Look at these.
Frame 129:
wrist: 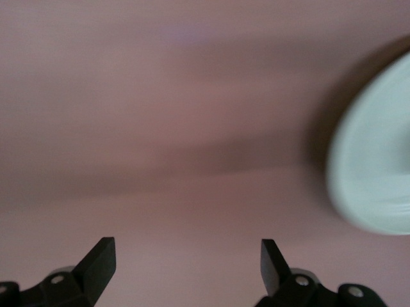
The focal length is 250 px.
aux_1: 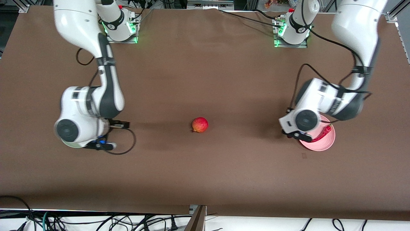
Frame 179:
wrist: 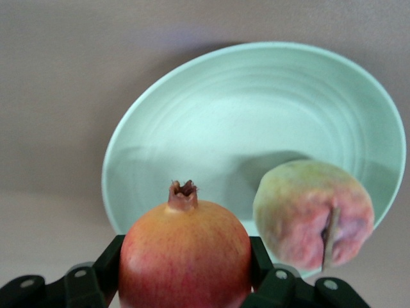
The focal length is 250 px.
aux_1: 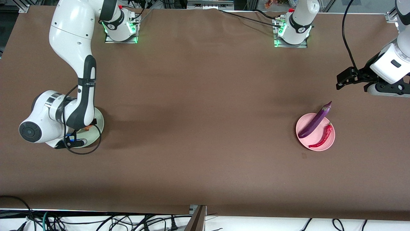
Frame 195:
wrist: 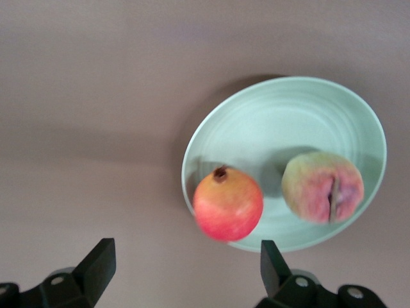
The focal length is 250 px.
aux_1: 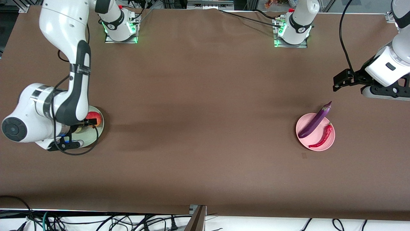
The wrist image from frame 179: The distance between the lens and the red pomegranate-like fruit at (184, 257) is 110 mm.
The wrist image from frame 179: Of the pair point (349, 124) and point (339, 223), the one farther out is point (349, 124).
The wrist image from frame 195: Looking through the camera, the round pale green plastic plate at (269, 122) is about 275 mm away.
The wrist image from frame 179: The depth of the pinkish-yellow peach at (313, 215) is 151 mm.
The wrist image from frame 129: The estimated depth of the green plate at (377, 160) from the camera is 266 mm.
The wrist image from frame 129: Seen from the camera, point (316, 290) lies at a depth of 100 mm.
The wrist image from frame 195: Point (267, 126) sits 277 mm from the camera.
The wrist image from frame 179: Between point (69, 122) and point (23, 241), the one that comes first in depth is point (69, 122).
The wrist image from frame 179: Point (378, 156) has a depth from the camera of 189 mm.
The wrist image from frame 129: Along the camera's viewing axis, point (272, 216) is 297 mm out.
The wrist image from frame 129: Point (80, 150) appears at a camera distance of 249 mm.
